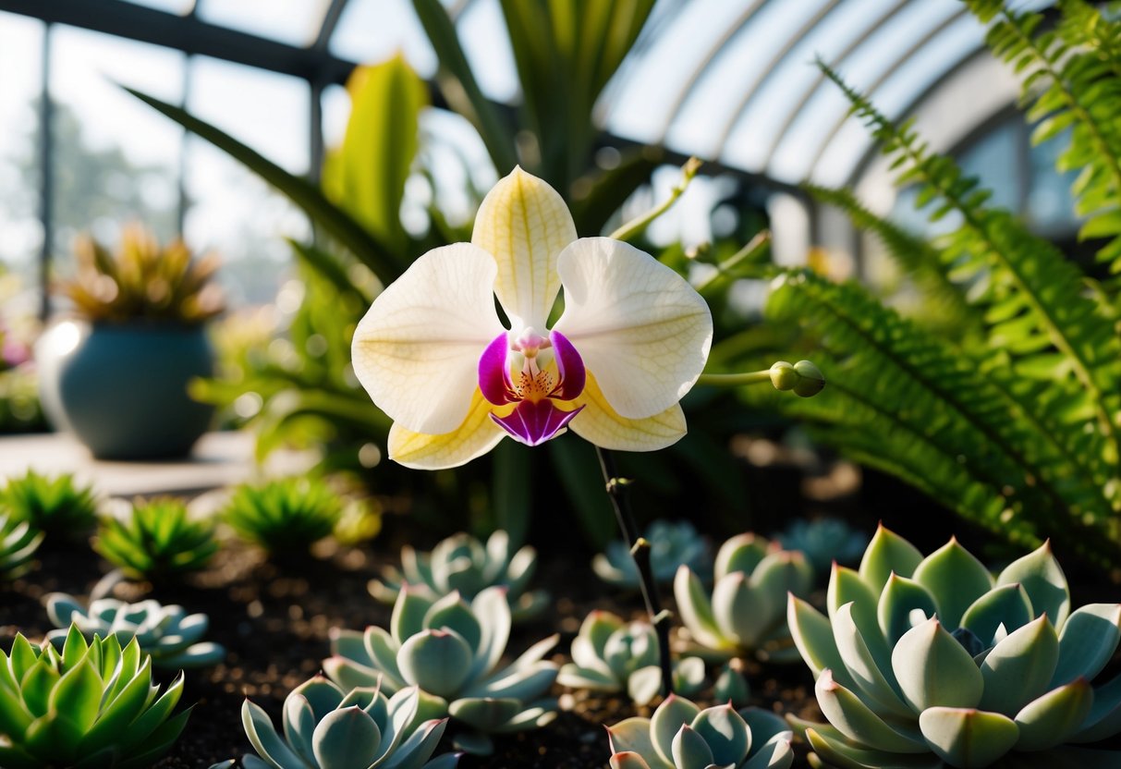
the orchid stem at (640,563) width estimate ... 5 mm
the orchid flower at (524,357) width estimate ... 101 mm
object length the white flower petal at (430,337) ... 53 mm
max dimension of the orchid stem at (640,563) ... 79 mm
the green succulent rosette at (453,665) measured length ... 83 mm
